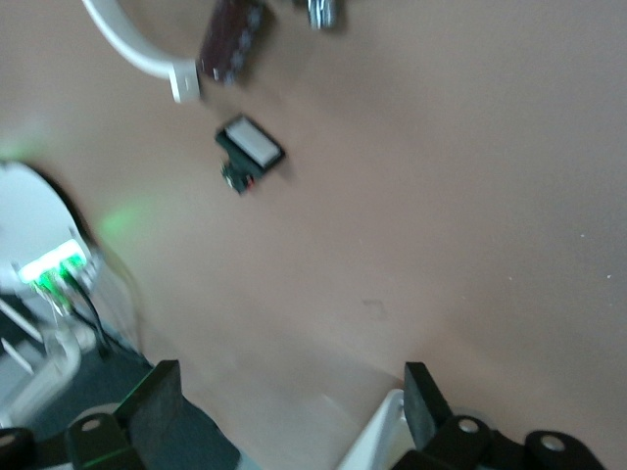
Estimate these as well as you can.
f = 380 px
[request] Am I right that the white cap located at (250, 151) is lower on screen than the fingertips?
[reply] No.
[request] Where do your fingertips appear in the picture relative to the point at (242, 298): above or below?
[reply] The fingertips appear below the point at (242, 298) in the picture.
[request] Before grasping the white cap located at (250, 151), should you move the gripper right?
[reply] no
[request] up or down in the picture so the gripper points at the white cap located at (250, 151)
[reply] Shift up.
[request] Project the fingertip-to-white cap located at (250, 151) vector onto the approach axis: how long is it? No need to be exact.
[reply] Around 14 cm forward.
